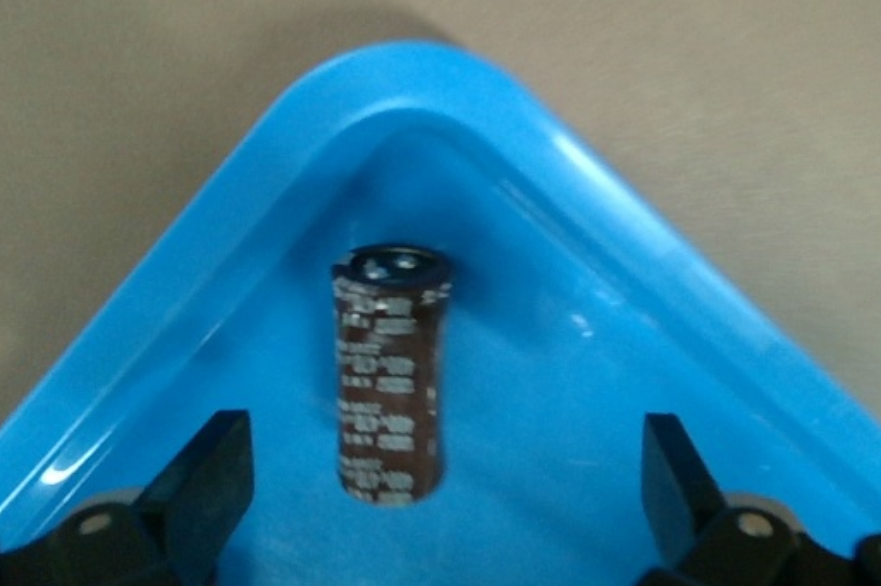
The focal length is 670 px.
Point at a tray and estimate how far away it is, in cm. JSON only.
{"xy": [398, 81], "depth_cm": 13.7}
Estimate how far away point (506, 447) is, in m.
0.200
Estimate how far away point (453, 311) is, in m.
0.185
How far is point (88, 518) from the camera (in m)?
0.104
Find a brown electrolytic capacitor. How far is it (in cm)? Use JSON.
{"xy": [391, 372], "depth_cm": 15.8}
